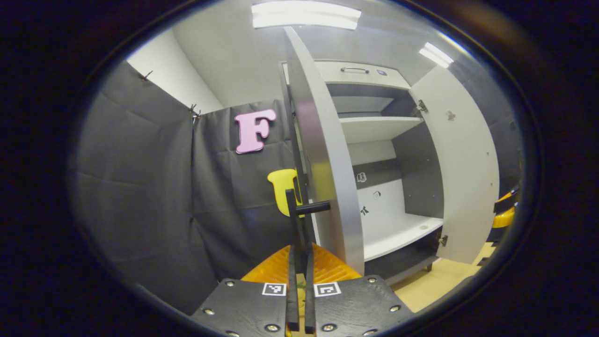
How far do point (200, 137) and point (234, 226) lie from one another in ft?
1.922

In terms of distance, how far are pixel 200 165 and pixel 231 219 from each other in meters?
0.369

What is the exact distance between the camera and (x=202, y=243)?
2.063 ft

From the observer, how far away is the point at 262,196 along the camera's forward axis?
65.0cm

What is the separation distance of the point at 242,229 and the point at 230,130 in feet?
1.961

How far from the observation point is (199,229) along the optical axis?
62.4 centimetres

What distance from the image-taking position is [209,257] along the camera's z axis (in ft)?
1.964

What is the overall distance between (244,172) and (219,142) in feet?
0.871

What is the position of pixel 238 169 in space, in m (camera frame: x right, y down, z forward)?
(-0.295, -0.015, 0.699)

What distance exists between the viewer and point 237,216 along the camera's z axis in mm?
637

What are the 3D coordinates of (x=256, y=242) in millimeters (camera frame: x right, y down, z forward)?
(-198, 378, 619)

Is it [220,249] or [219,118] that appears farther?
[219,118]

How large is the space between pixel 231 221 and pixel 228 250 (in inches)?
7.30

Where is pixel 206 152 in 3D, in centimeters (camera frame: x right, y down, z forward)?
(-51.0, -12.3, 71.4)

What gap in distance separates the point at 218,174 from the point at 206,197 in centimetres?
15.4

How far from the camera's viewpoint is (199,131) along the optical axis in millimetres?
714

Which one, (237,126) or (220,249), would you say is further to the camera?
(237,126)

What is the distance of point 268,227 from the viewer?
2.063 feet

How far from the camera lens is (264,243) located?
61.9cm

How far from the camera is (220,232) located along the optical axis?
0.622 metres
